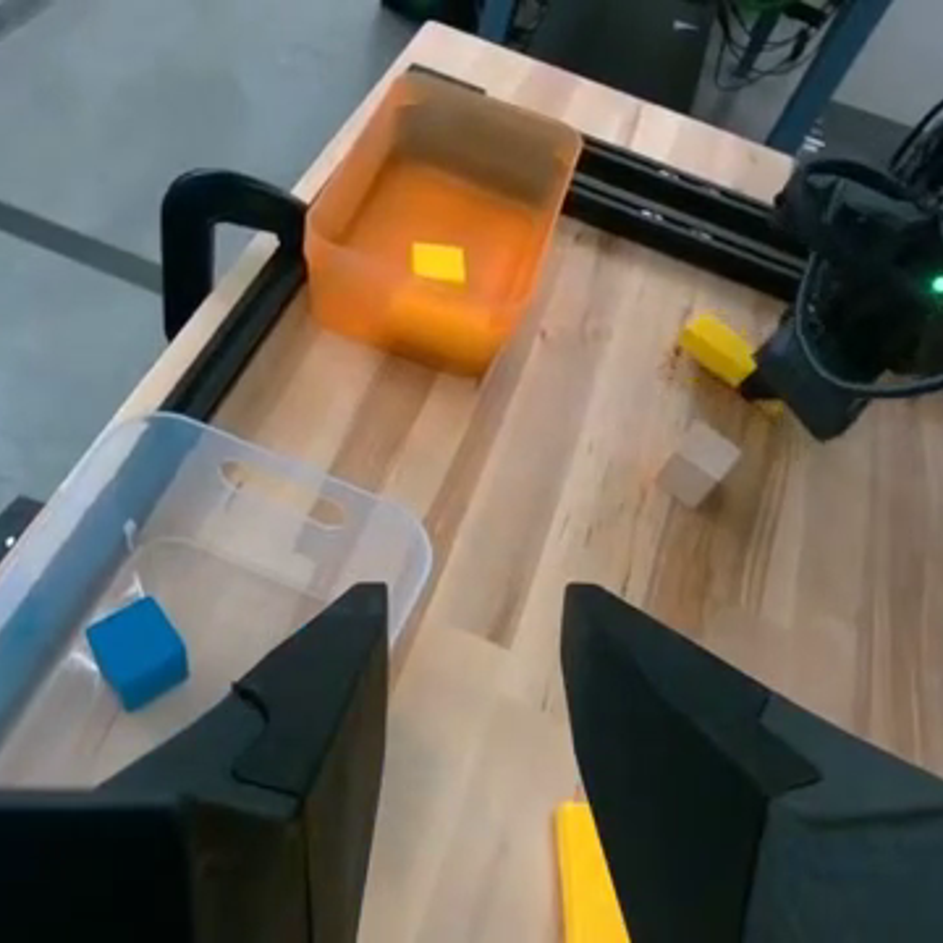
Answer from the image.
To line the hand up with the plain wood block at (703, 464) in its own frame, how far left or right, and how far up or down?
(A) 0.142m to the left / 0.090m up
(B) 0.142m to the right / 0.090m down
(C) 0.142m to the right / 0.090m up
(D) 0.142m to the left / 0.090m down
B

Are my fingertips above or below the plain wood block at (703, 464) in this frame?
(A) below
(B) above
A

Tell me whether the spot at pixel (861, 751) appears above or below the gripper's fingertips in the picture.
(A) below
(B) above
A

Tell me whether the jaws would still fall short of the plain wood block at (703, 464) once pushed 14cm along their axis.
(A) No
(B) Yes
B

